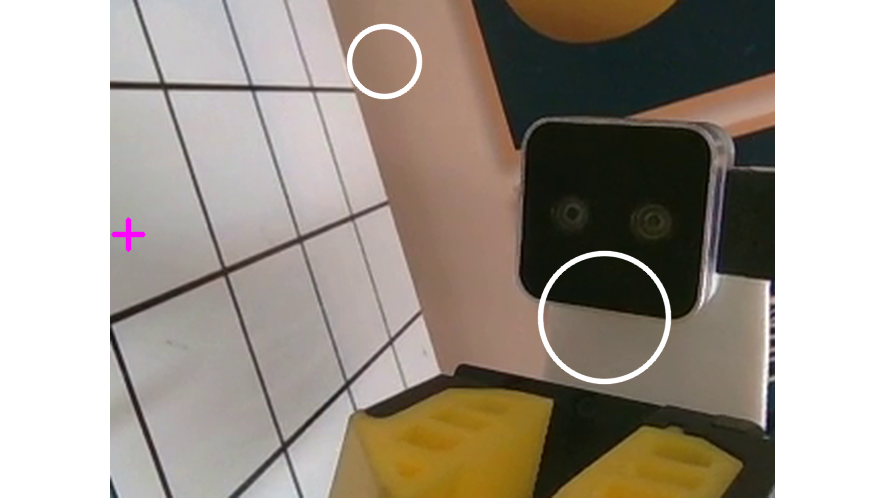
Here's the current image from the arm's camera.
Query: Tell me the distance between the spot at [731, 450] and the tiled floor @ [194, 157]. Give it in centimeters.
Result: My estimate is 34.4cm.
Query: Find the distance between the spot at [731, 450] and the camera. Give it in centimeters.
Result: 14.1cm from the camera.
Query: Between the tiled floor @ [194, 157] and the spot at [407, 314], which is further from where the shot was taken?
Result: That's the spot at [407, 314].
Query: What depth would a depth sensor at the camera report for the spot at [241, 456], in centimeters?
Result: It's roughly 39.2cm from the lens.
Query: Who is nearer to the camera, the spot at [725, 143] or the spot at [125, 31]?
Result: That's the spot at [725, 143].
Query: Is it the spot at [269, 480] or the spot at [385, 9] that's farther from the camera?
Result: Farther: the spot at [385, 9]
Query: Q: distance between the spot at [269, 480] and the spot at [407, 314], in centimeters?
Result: I get 28.1cm.
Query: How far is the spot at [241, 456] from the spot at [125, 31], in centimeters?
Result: That's roughly 21.5cm.
